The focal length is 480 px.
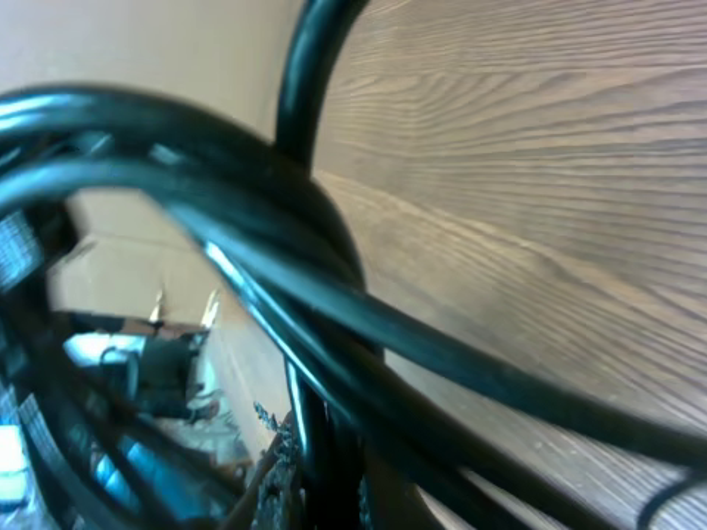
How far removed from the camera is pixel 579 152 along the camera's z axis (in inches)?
12.52

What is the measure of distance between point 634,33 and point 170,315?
0.889 m

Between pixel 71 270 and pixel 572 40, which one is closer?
pixel 572 40

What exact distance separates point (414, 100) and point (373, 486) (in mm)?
470

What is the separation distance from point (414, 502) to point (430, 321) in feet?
1.177

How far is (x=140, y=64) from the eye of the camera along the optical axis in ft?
2.585

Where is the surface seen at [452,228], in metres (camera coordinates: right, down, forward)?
(0.084, -0.031, 0.408)

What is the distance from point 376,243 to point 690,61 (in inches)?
11.88

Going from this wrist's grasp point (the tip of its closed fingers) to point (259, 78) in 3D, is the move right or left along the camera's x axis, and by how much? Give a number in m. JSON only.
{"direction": "left", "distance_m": 0.172}

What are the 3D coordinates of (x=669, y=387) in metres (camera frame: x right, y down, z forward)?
(0.166, 0.064, 0.251)

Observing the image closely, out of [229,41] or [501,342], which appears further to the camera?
[229,41]

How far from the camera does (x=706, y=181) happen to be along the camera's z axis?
0.252 metres

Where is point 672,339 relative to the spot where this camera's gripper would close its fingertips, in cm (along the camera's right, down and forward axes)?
(17.0, 0.5, 15.9)

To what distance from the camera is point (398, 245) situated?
1.542 feet

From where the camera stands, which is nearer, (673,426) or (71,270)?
(673,426)

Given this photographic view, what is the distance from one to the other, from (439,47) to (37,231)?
0.452 m

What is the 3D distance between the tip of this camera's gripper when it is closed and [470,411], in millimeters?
292

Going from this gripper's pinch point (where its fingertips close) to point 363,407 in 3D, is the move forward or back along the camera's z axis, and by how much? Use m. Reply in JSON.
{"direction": "back", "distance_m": 0.023}

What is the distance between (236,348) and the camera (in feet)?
2.667

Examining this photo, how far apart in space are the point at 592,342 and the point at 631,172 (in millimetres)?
104

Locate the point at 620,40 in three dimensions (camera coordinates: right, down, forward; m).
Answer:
(0.171, -0.144, 0.305)

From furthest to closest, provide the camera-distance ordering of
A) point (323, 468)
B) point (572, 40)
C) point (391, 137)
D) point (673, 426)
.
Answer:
point (391, 137), point (572, 40), point (673, 426), point (323, 468)

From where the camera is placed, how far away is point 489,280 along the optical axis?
366mm

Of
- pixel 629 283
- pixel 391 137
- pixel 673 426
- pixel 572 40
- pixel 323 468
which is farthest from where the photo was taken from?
pixel 391 137

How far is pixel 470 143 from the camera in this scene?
1.336 ft

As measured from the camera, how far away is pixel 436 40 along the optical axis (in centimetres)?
47.1

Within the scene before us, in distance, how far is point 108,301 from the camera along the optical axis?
2.940ft
